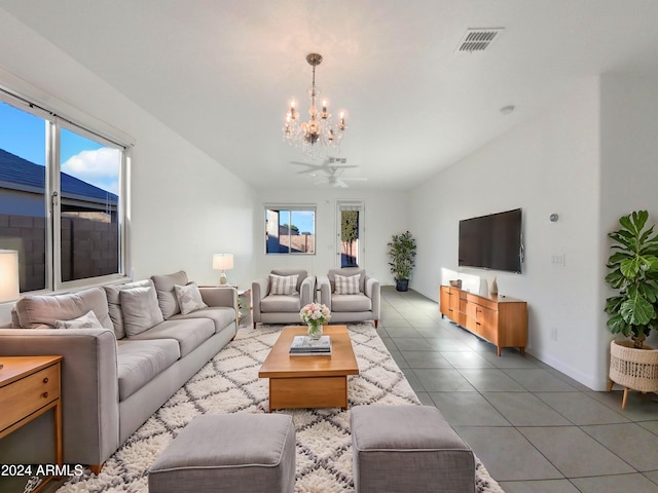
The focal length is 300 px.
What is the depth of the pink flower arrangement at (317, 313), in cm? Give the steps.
Opposite edges: (299, 313), (330, 313)
Real size ≈ 30.8 cm
Apparent size = 330 − 299 = 31 px
Depth = focal length × real size / apparent size = 300 × 30.8 / 31 = 298.1 cm
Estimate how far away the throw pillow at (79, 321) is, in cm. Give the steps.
Opposite edges: (54, 324), (100, 323)
Real size ≈ 32.8 cm
Apparent size = √((100 − 54)² + (324 − 323)²) = 46 px
Depth = focal length × real size / apparent size = 300 × 32.8 / 46 = 213.9 cm
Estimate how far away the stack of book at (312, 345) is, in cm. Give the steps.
Opposite edges: (290, 345), (331, 345)
Real size ≈ 36.9 cm
Apparent size = 331 − 290 = 41 px
Depth = focal length × real size / apparent size = 300 × 36.9 / 41 = 270.0 cm
